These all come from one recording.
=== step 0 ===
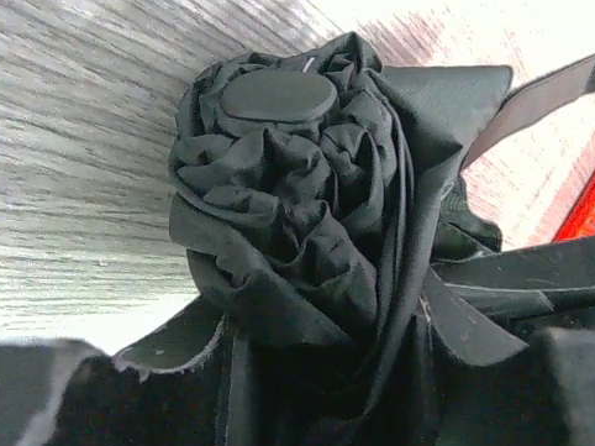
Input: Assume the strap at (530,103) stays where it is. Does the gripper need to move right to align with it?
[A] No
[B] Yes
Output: [B]
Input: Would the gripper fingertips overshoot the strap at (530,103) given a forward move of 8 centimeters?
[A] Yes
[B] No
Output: [B]
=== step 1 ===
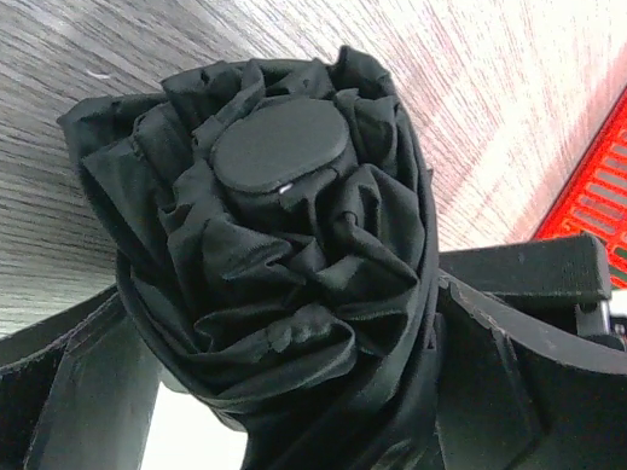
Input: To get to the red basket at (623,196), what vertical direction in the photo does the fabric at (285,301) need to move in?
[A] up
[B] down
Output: [A]
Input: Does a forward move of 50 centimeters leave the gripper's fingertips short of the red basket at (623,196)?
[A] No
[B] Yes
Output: [A]
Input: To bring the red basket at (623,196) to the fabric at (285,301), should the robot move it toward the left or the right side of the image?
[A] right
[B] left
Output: [B]
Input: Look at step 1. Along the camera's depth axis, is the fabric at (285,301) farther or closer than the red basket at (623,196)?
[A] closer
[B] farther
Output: [A]
